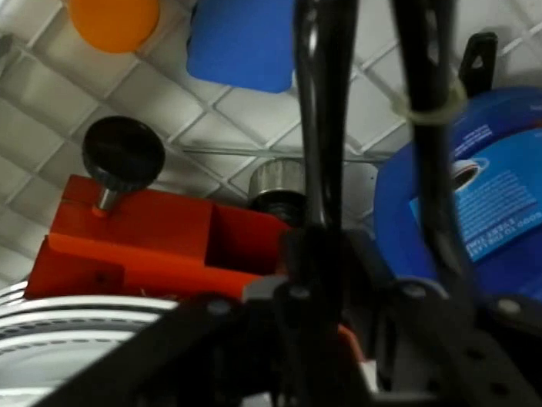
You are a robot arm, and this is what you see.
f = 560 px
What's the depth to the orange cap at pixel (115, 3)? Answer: 0.247 m
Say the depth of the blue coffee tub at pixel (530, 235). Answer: 0.232 m
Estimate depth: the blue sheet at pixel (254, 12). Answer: 0.242 m
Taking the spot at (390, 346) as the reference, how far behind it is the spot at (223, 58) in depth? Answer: 0.127 m
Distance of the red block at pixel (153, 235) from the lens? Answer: 0.285 m
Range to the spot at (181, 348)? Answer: 0.104 m
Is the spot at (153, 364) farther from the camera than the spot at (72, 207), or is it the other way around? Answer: the spot at (72, 207)
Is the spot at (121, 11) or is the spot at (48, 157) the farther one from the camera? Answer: the spot at (48, 157)
